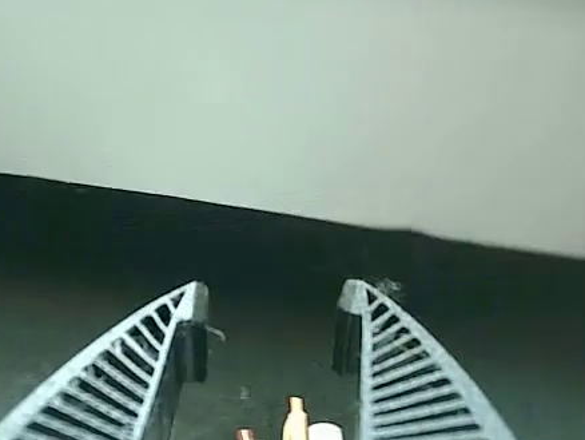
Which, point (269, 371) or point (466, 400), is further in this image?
point (269, 371)

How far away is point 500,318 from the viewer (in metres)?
0.452

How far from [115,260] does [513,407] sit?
29.8cm

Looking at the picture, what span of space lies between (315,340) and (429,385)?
333 millimetres

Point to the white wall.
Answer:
[215, 90]

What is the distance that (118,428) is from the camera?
9.4 cm

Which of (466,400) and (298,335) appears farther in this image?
(298,335)

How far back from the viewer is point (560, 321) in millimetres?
454

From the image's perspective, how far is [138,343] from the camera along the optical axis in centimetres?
11.4

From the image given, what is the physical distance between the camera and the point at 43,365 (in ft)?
1.298

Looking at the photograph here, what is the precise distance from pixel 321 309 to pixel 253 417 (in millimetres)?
95

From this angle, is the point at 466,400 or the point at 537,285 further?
the point at 537,285

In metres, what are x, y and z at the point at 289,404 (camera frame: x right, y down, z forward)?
(-0.002, 0.120, 0.396)

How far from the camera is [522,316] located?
0.455m

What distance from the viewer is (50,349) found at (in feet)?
1.324

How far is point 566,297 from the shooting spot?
1.539 feet

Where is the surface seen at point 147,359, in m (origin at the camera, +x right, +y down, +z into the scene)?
(-0.027, 0.025, 0.109)

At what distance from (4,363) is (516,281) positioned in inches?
14.73
